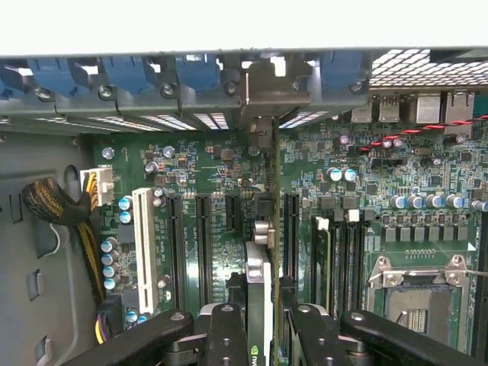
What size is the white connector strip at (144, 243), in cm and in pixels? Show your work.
Physical size ≈ 8.7 cm
Endpoints: (141, 188), (149, 313)
Size in the image = sqrt((149 - 141)^2 + (313 - 188)^2) = 125 px
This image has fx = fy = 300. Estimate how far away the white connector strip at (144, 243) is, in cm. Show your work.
Distance = focal length * physical size / size in the image = 300 * 8.7 / 125 = 20.9 cm
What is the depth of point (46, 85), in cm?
8.7
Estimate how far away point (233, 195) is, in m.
0.207
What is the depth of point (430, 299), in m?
0.220
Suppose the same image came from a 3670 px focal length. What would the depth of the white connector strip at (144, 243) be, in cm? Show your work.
Distance = focal length * physical size / size in the image = 3670 * 8.7 / 125 = 255.4 cm
